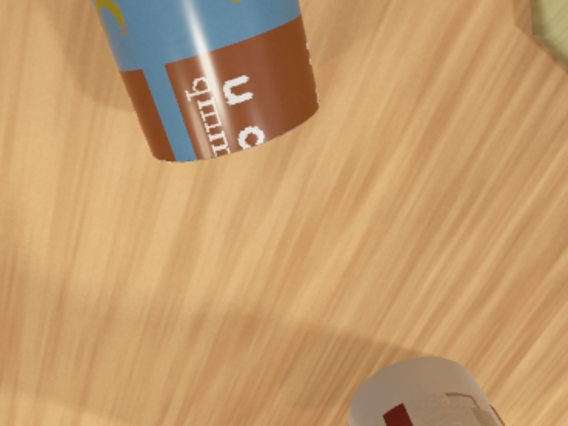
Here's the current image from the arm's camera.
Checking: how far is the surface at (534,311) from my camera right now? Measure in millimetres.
Approximately 147 millimetres
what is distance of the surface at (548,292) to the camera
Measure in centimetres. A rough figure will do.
Approximately 14 centimetres
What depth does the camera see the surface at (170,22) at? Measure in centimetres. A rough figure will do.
Approximately 7 centimetres
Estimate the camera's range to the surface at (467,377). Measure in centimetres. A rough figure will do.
Approximately 15 centimetres
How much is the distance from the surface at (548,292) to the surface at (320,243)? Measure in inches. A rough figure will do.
Approximately 3 inches
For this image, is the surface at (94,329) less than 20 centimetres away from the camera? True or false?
True
